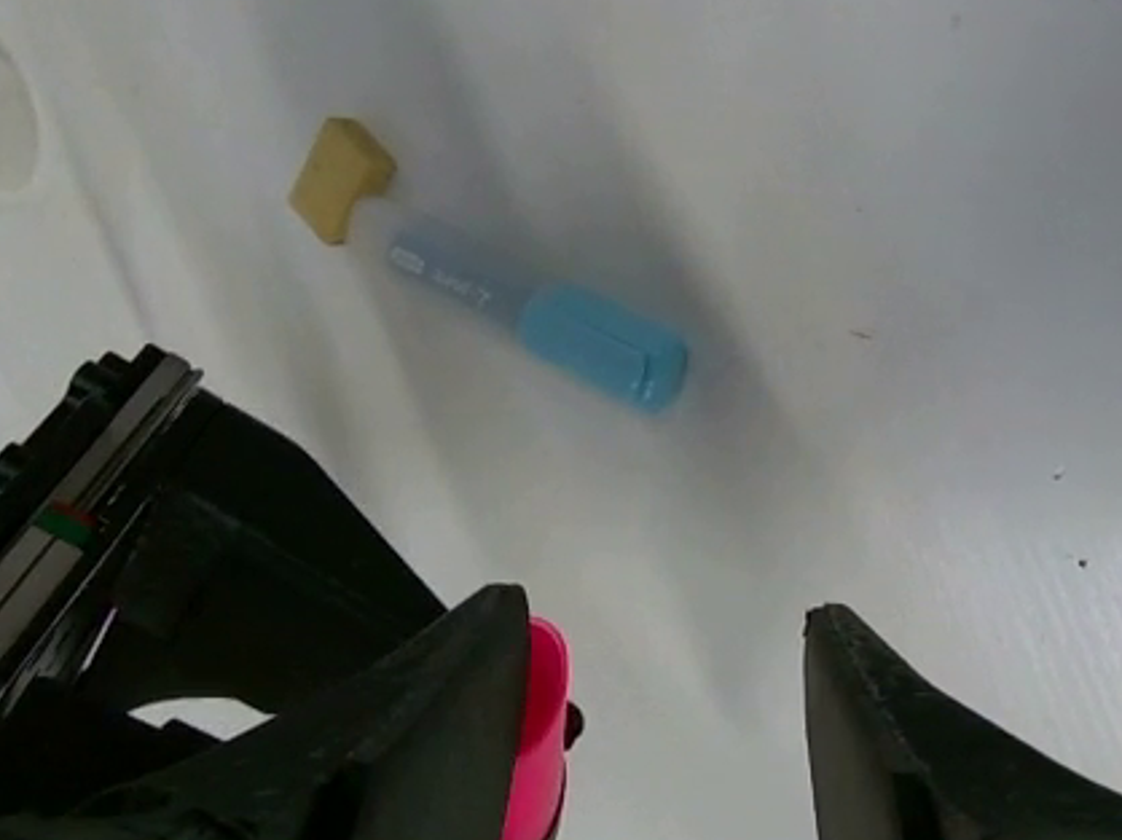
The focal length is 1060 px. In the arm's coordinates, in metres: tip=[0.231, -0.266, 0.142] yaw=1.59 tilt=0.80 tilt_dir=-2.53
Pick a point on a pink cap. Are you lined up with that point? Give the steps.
Pink cap: at (538, 736)
Going straight down, the gripper lands at: (947, 462)
Gap right in the image ≈ -0.018 m
Gap up in the image ≈ -0.020 m
Image right, in the arm's axes = (cos(yaw), sin(yaw)) = (cos(1.59), sin(1.59)) = (-0.019, 1.000)
Image up, in the arm's axes = (-sin(yaw), cos(yaw)) = (-1.000, -0.019)
Move = gap right × image right + gap up × image up = -0.018 × (-0.019, 1.000) + (-0.020) × (-1.000, -0.019) = (0.020, -0.018) m
Target = tip + move = (0.231, -0.266) + (0.020, -0.018) = (0.251, -0.284) m
Distance to move = √(0.020² + (-0.018)²) = 0.027 m
Lined up (within 0.02 m)? 0.027 ≥ 0.02, so no
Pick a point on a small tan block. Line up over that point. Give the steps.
Small tan block: at (339, 175)
Going straight down, the gripper lands at: (947, 462)
Gap right in the image ≈ -0.186 m
Gap up in the image ≈ 0.072 m
Image right, in the arm's axes = (cos(yaw), sin(yaw)) = (cos(1.59), sin(1.59)) = (-0.019, 1.000)
Image up, in the arm's axes = (-sin(yaw), cos(yaw)) = (-1.000, -0.019)
Move = gap right × image right + gap up × image up = -0.186 × (-0.019, 1.000) + 0.072 × (-1.000, -0.019) = (-0.068, -0.187) m
Target = tip + move = (0.231, -0.266) + (-0.068, -0.187) = (0.163, -0.453) m
Distance to move = √((-0.068)² + (-0.187)²) = 0.199 m
Lined up already (within 0.02 m)? 0.199 ≥ 0.02, so no
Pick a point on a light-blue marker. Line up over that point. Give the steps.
Light-blue marker: at (548, 323)
Going straight down, the gripper lands at: (947, 462)
Gap right in the image ≈ -0.105 m
Gap up in the image ≈ 0.031 m
Image right, in the arm's axes = (cos(yaw), sin(yaw)) = (cos(1.59), sin(1.59)) = (-0.019, 1.000)
Image up, in the arm's axes = (-sin(yaw), cos(yaw)) = (-1.000, -0.019)
Move = gap right × image right + gap up × image up = -0.105 × (-0.019, 1.000) + 0.031 × (-1.000, -0.019) = (-0.029, -0.106) m
Target = tip + move = (0.231, -0.266) + (-0.029, -0.106) = (0.202, -0.372) m
Distance to move = √((-0.029)² + (-0.106)²) = 0.110 m
Lined up already (within 0.02 m)? 0.110 ≥ 0.02, so no
